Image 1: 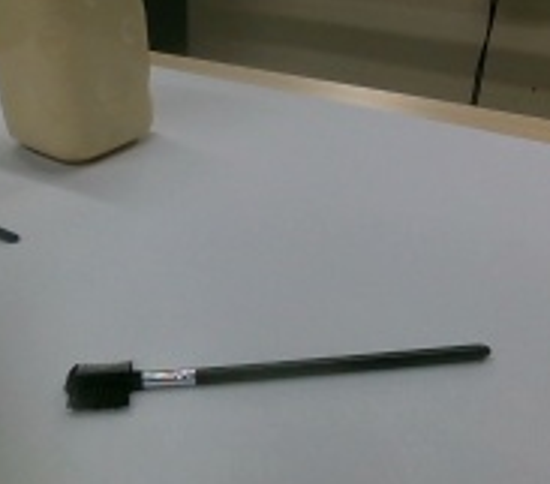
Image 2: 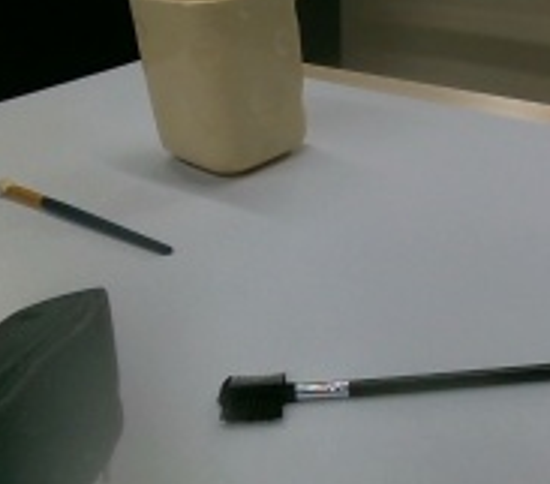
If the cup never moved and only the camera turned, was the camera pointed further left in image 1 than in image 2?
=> No.
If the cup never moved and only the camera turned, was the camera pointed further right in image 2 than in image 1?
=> No.
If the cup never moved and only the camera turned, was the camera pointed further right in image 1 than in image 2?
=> Yes.
